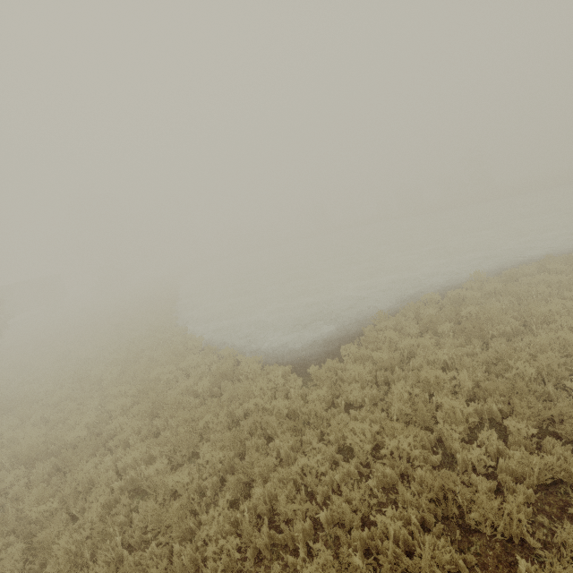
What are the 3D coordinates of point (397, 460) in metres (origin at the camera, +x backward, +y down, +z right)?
(-4.96, 3.01, 1.91)

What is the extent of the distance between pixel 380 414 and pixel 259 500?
2.84 metres

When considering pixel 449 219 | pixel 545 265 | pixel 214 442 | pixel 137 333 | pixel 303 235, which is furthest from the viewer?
pixel 303 235

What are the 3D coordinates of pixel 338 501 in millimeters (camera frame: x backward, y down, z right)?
(-4449, 3344, 813)

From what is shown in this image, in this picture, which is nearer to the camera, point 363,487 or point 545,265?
point 363,487

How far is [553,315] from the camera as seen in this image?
7.93 metres

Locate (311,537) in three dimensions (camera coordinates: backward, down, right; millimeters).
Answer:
(-4367, 3828, 375)

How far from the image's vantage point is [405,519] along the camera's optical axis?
4160 millimetres

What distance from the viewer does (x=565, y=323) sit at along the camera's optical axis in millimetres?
6949

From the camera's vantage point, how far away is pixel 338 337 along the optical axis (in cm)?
1093

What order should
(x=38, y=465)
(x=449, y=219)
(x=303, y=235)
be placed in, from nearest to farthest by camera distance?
(x=38, y=465) < (x=449, y=219) < (x=303, y=235)

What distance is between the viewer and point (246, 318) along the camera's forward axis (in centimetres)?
1697

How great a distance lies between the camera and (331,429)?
19.3 feet

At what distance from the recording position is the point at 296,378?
855 centimetres

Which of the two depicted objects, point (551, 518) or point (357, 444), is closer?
point (551, 518)

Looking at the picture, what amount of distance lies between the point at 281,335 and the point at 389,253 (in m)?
16.4

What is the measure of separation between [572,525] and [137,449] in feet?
26.4

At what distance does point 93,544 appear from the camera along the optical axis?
4.95 m

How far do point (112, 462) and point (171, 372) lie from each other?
402cm

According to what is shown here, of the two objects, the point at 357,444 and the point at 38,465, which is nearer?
the point at 357,444
